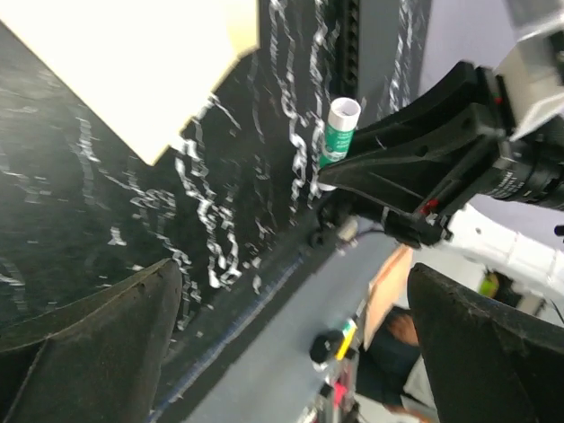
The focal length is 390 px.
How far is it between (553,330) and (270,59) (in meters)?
0.314

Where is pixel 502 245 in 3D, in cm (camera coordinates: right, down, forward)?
(28.1, 4.3, 48.0)

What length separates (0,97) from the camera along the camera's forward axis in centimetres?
19.1

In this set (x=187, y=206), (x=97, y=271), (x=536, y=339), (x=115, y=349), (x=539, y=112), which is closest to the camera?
(x=536, y=339)

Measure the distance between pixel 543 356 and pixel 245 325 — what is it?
424mm

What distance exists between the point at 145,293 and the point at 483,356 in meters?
0.091

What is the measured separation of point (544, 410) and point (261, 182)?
34.0cm

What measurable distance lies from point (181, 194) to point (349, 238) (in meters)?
0.380

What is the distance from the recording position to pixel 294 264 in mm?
514

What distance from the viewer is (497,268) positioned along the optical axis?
0.486 metres

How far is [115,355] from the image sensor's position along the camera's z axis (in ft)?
0.318

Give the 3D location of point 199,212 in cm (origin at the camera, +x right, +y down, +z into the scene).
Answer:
(-6.9, 0.1, 33.3)

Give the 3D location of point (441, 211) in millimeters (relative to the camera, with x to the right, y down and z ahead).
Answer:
(117, 0, 279)

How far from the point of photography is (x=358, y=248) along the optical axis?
0.711 metres

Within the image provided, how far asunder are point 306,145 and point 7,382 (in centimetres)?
39.7

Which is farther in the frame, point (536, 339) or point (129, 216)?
point (129, 216)

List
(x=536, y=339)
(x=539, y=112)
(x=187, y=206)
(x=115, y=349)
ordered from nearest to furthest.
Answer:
(x=536, y=339)
(x=115, y=349)
(x=539, y=112)
(x=187, y=206)

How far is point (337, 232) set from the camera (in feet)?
1.948

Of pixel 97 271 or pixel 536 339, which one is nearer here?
pixel 536 339

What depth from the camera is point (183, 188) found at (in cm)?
30.9

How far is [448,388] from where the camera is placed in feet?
0.344

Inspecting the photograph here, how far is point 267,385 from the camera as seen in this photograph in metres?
0.584

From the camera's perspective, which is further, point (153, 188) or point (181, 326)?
point (181, 326)
